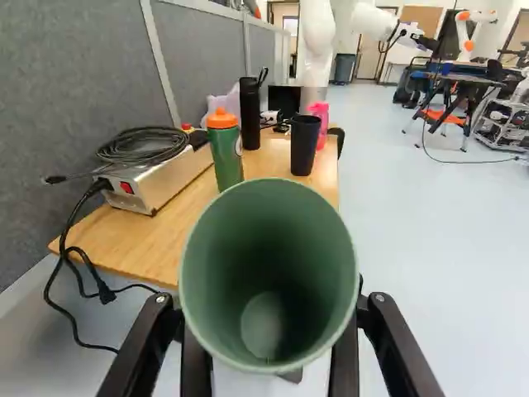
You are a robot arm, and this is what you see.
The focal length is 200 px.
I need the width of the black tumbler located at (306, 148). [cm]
7.6 centimeters
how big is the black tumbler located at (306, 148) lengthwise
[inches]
7.0 inches
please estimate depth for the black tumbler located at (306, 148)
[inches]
22.4 inches
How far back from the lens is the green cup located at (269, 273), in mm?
180 millimeters
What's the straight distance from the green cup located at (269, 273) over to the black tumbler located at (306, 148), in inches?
18.2 inches
